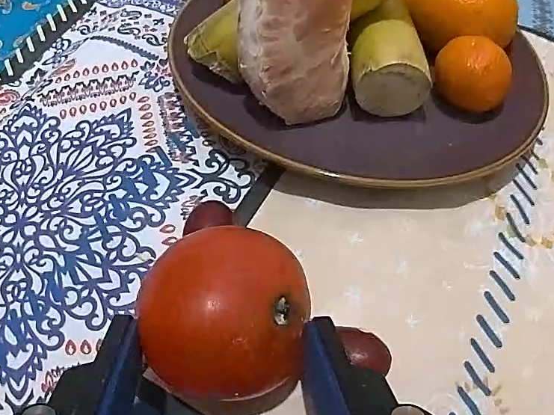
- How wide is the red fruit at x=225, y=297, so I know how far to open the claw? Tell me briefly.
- Roughly 44 mm.
